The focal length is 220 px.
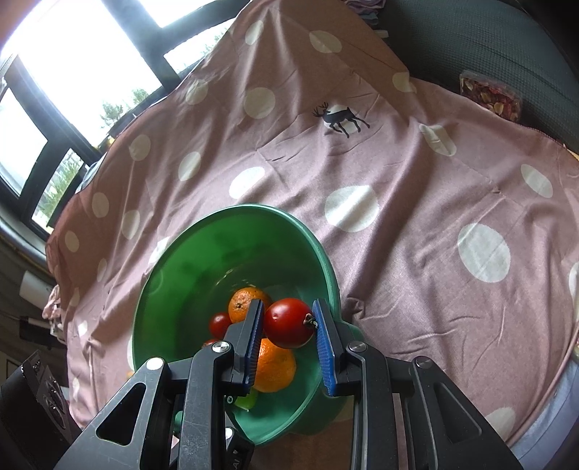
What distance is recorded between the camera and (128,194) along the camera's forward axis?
43.2 cm

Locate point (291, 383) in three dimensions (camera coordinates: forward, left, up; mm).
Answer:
(167, -2, -117)

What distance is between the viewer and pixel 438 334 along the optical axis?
0.452 ft

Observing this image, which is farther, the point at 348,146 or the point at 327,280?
the point at 348,146

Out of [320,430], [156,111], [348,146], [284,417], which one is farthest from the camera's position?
[156,111]

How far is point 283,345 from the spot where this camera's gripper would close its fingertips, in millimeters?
24

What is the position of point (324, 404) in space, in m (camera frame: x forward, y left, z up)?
(0.094, -0.018, -0.081)

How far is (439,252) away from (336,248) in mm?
107

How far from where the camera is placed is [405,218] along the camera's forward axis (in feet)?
0.698

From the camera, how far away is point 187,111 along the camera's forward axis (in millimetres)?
413

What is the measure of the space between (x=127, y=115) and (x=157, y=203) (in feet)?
3.169

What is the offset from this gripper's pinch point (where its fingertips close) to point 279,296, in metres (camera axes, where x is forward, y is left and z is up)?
(0.089, 0.010, -0.012)

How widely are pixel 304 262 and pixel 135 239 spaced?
1.356 ft

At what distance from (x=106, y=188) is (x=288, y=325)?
24.43 inches

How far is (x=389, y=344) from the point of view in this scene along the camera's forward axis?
157 mm

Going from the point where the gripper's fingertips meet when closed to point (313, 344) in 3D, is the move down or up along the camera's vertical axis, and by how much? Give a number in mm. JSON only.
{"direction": "down", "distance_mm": 45}

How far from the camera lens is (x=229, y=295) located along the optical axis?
0.797ft

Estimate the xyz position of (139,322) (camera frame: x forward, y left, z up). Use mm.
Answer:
(185, 155, -78)

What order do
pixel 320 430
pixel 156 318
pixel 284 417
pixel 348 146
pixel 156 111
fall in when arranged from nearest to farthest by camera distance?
pixel 320 430
pixel 284 417
pixel 156 318
pixel 348 146
pixel 156 111

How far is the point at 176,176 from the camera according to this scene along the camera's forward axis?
42.5 centimetres

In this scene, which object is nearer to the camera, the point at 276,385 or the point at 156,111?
the point at 276,385

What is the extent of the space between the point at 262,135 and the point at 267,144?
0.028m

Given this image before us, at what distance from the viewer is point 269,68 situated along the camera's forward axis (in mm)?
339

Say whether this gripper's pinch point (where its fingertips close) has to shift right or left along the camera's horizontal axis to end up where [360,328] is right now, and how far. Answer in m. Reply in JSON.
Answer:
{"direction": "right", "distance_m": 0.060}

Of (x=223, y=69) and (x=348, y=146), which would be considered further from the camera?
(x=223, y=69)

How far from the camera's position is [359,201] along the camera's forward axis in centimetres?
24.4

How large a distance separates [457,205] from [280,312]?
8.97 inches
